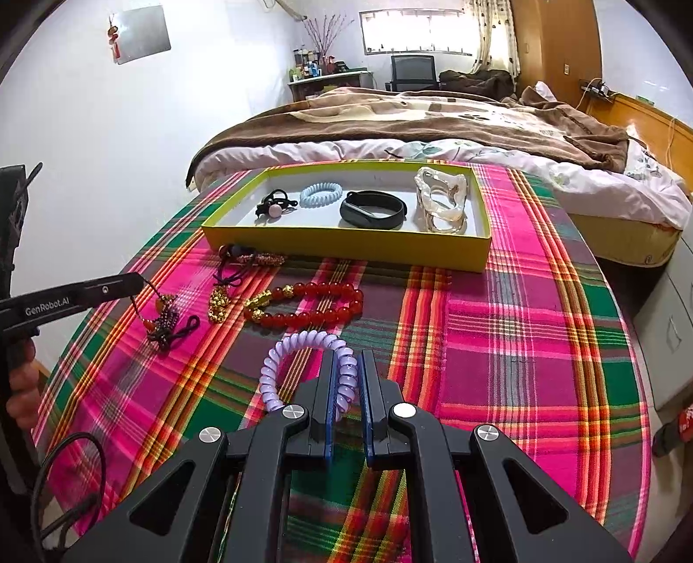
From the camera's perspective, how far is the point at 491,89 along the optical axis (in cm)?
163.4

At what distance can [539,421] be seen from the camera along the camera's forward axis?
108mm

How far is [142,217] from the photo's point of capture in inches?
43.74

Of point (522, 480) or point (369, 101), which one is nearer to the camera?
point (522, 480)

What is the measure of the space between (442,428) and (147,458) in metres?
0.186

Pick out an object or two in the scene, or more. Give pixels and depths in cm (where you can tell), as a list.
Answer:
- purple spiral hair tie [297,343]
- bed [435,124]: 76.2 cm
- black cable [104,465]
- red bead bracelet [316,304]
- gold chain [218,304]
- round table [544,330]: 15.0 cm

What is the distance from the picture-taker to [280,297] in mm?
207

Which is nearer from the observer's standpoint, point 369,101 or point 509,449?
point 509,449

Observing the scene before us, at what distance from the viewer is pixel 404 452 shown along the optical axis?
0.064 meters

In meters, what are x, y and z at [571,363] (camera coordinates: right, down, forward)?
(0.150, 0.053, 0.127)

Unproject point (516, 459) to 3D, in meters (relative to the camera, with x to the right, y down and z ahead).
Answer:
(0.045, 0.046, 0.049)

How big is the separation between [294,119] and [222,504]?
106.4cm

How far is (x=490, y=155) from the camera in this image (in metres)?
0.536

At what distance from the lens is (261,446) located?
0.196 ft

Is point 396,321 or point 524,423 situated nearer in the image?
point 524,423

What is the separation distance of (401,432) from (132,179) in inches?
61.52

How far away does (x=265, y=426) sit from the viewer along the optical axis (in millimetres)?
67

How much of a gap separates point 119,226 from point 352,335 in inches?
56.26
